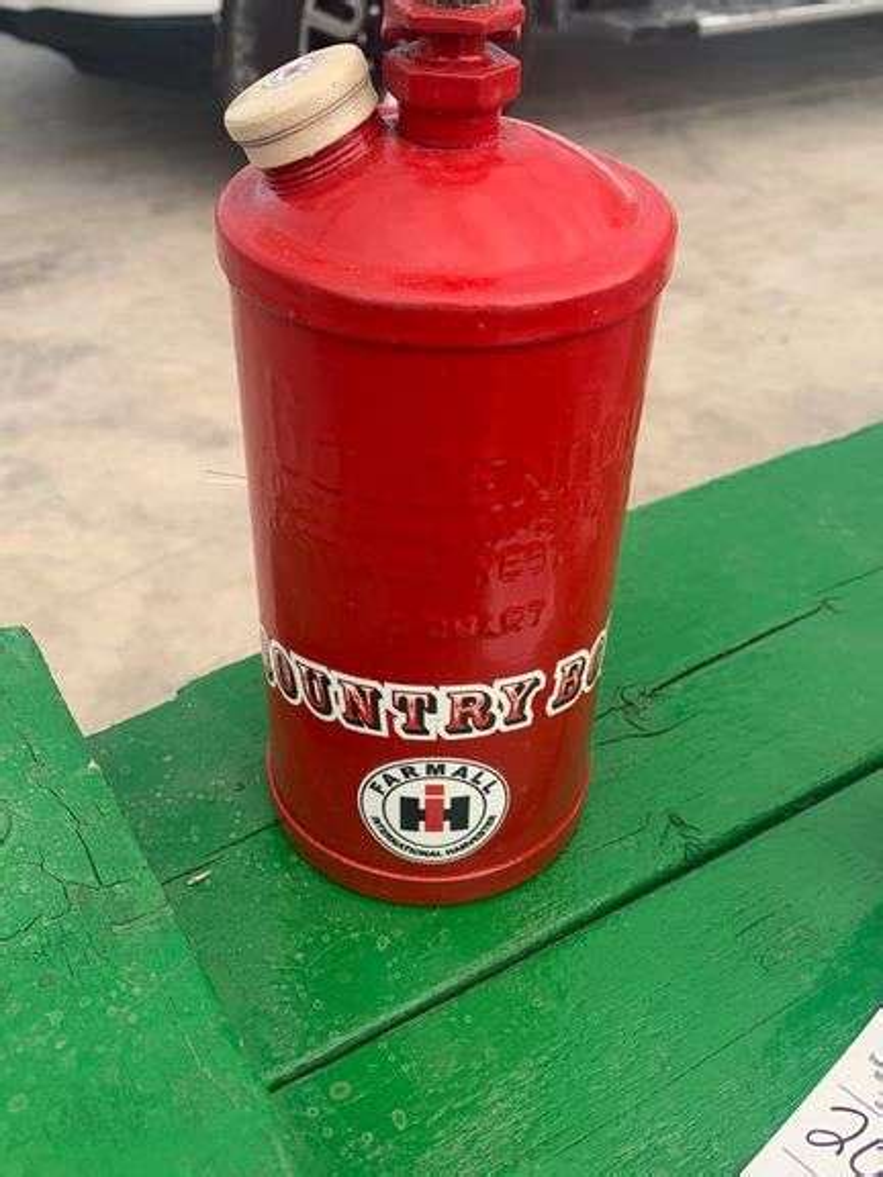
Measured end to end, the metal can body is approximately 7.3 in.
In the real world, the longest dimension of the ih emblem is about 1.6 in.
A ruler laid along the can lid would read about 1.4 in.
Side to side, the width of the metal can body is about 3.6 in.
